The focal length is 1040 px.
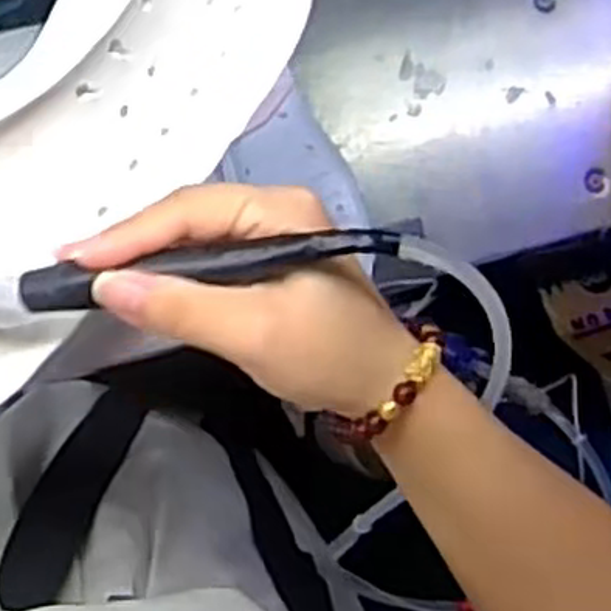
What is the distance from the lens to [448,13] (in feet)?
2.423

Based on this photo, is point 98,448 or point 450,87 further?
point 450,87

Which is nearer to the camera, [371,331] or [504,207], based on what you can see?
[371,331]

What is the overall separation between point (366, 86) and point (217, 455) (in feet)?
0.896

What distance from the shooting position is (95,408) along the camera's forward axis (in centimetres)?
60.5

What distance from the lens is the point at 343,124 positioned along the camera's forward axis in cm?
71.3

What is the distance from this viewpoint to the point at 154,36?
0.384 metres

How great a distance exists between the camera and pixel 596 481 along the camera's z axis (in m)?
0.569

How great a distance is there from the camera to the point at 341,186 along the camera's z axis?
0.693 metres

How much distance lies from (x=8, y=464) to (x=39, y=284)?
199mm

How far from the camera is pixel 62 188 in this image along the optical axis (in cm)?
37.5

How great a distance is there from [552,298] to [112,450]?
1.545ft

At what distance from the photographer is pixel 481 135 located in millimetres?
741

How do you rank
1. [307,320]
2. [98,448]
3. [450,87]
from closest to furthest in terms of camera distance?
[307,320]
[98,448]
[450,87]

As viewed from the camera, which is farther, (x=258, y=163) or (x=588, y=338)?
(x=588, y=338)

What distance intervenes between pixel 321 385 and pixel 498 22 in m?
0.493

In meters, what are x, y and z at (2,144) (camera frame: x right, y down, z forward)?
(-0.103, -0.055, 0.349)

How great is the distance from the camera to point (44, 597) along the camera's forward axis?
436 mm

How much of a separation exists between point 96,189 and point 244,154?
289 mm

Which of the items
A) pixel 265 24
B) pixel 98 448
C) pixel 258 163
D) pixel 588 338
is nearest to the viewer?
pixel 265 24

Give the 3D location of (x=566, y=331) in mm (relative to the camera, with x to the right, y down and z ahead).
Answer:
(211, 21, 872)

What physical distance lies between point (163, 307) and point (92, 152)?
88 millimetres

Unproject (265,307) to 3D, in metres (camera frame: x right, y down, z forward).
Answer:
(-0.012, 0.001, 0.327)
